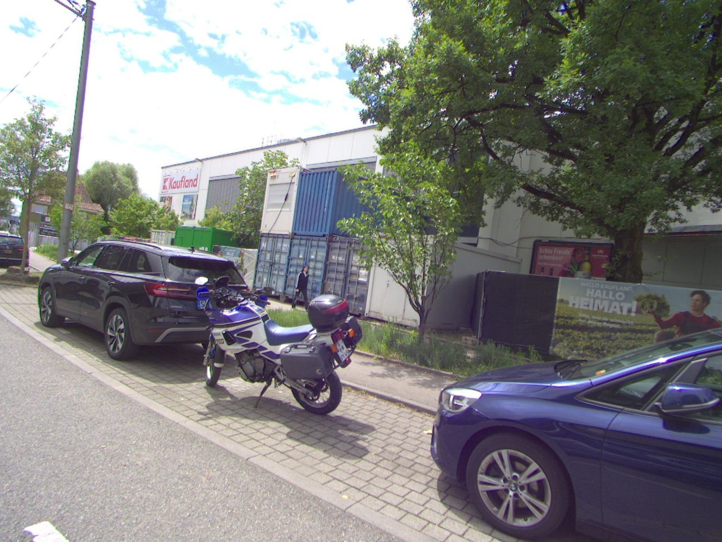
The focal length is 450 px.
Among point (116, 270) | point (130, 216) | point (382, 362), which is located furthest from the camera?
point (130, 216)

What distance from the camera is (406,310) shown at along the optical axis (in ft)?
46.6

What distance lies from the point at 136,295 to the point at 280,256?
13.6m

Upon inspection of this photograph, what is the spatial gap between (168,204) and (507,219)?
4155cm

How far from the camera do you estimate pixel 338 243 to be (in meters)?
16.8

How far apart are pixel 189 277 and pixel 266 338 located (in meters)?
1.98

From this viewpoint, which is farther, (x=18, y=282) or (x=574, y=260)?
(x=574, y=260)

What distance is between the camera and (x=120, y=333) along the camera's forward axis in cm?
610

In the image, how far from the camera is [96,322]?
6569 millimetres

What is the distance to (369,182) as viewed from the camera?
816 centimetres

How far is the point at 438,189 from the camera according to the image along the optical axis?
7974 mm

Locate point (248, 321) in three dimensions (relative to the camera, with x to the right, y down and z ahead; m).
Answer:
(-1.23, 0.53, 4.81)

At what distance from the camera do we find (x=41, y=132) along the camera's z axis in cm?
1526

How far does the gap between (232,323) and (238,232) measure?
69.0 feet

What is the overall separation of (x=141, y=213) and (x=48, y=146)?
28.3 metres

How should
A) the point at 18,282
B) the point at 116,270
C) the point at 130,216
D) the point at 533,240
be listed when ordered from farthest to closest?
the point at 130,216, the point at 533,240, the point at 18,282, the point at 116,270

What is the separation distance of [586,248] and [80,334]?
21721 mm

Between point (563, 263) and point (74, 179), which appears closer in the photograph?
point (74, 179)

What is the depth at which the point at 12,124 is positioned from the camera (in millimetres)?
14719

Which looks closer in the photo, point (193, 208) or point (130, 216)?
point (130, 216)

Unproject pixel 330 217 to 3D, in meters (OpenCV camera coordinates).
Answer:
(-1.17, -1.99, 17.21)

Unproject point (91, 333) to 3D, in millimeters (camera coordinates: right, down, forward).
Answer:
(-4826, 1066, 7762)

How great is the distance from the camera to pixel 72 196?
14.0m
